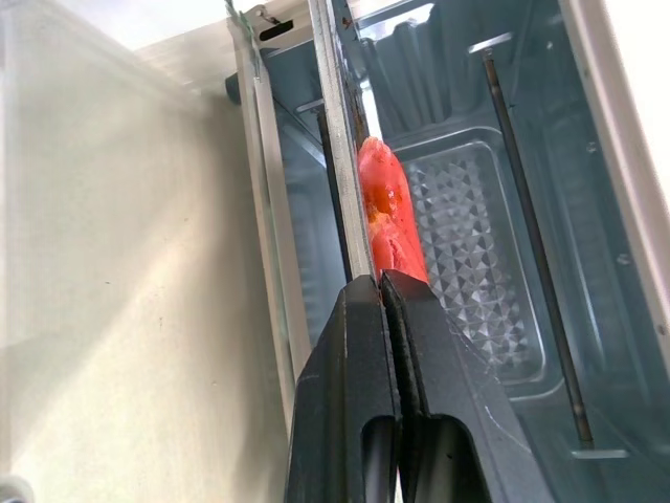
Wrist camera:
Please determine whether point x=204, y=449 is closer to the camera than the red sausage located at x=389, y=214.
No
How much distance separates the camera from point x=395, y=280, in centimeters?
8.5 cm
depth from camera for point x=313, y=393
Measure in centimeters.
6.4 cm
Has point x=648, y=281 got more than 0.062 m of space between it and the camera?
Yes
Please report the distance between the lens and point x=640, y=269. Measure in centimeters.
15.2 cm
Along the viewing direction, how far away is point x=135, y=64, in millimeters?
237 mm
